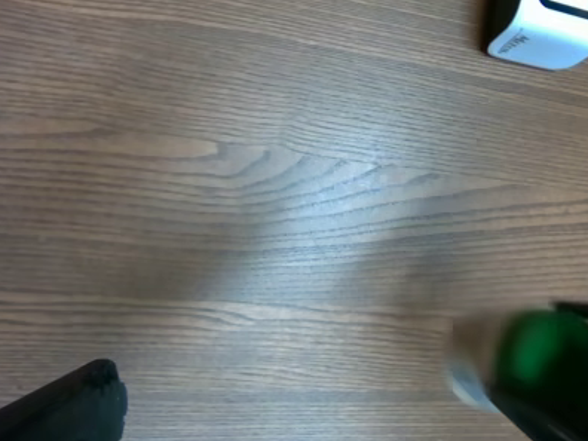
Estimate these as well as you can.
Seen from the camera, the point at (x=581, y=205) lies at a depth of 17 inches.
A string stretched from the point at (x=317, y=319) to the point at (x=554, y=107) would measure 12 inches.
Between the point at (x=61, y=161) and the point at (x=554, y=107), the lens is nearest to the point at (x=61, y=161).
